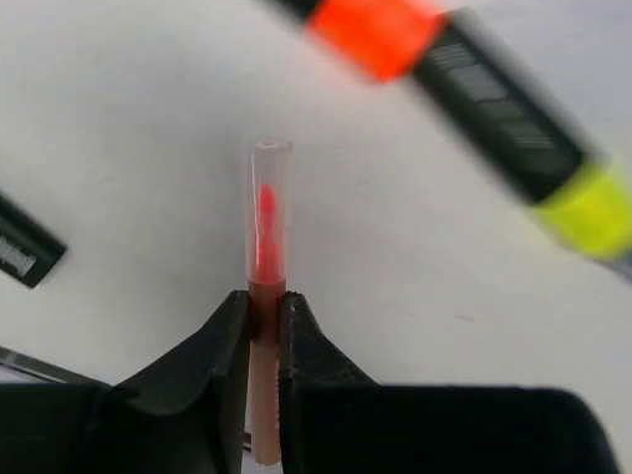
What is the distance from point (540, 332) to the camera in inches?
8.49

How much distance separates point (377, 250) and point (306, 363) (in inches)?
4.44

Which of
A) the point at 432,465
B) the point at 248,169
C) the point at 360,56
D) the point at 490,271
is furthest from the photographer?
the point at 490,271

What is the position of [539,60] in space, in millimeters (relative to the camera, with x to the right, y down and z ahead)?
(75, -60, 171)

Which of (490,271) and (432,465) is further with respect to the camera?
(490,271)

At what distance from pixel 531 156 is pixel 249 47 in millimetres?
102

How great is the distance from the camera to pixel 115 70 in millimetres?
165

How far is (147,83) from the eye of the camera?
168 millimetres

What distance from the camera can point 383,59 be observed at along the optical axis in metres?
0.16

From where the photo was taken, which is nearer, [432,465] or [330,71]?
[432,465]

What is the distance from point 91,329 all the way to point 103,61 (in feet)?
0.37

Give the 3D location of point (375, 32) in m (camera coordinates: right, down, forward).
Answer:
(0.018, -0.062, 0.152)

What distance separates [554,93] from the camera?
0.17m

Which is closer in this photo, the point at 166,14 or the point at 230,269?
the point at 166,14

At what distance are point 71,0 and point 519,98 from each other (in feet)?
0.49

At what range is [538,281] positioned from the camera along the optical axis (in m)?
0.20

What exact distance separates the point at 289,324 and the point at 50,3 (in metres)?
0.13

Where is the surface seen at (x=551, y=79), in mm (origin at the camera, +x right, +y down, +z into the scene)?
(81, -54, 173)

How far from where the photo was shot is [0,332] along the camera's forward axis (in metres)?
0.21

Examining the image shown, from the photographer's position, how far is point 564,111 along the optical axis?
0.18m

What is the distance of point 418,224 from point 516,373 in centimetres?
9.0

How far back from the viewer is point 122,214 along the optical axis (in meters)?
0.19

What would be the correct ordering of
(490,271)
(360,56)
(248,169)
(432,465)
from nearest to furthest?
(432,465) → (360,56) → (248,169) → (490,271)
